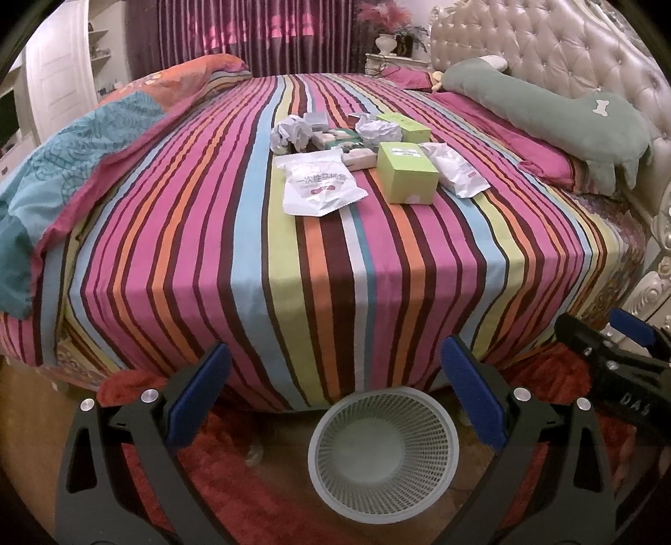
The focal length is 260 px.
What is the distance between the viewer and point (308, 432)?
54.7 cm

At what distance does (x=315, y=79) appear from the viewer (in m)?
1.025

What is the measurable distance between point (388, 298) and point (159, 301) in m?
0.243

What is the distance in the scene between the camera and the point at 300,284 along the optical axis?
24.1cm

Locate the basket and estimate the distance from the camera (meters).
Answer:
(384, 455), 0.458 meters

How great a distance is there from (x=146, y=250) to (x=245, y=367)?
0.195 m

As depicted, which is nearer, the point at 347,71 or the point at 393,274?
the point at 393,274

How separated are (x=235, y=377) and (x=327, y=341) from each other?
0.499 ft

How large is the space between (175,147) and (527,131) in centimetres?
84.1

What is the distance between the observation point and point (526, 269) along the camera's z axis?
266 mm

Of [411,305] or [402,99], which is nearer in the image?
[411,305]

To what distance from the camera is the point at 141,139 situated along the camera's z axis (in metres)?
0.415

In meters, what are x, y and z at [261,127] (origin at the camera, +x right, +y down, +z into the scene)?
(-0.160, -0.315, 0.482)

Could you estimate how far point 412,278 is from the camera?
25.1cm

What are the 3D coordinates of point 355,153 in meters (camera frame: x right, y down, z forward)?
(0.029, -0.171, 0.342)

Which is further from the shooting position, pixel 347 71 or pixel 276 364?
pixel 347 71

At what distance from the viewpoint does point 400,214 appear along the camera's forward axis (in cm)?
28.4

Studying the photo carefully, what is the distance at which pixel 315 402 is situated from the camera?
40.6cm
